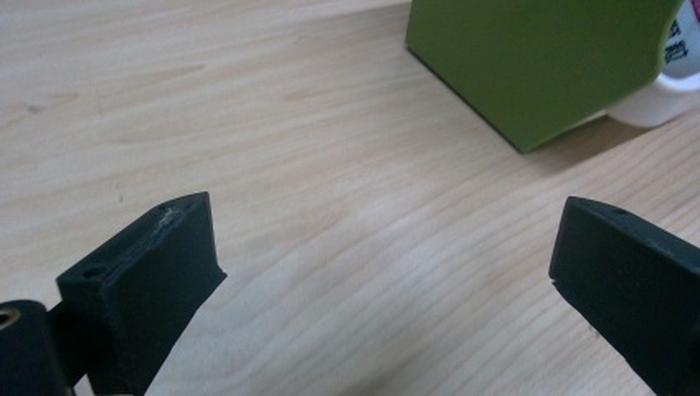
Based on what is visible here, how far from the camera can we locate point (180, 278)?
0.248 feet

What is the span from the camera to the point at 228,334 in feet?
0.43

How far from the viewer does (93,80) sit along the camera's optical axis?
21.4 cm

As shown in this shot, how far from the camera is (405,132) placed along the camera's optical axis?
0.657 feet

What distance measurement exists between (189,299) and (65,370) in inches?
1.03

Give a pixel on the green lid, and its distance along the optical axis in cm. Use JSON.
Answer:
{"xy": [537, 61], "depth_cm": 16.4}

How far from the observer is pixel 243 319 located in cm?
13.4

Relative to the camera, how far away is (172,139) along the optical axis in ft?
0.61

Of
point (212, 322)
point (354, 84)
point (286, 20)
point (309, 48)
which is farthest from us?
point (286, 20)

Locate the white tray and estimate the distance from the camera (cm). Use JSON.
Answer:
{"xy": [669, 91], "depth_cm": 13.1}

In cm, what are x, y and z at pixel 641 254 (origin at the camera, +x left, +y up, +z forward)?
(-5.0, -1.0, 6.1)

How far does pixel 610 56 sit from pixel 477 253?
92 mm

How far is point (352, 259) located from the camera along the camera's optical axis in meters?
0.15

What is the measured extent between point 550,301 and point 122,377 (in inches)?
5.81

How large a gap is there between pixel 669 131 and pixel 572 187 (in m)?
0.09

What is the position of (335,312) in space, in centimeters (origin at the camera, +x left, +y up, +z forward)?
(0.5, -4.4, 13.7)

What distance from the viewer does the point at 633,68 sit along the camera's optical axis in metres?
0.13

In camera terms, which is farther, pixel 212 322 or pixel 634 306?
pixel 212 322

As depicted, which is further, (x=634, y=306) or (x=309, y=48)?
(x=309, y=48)
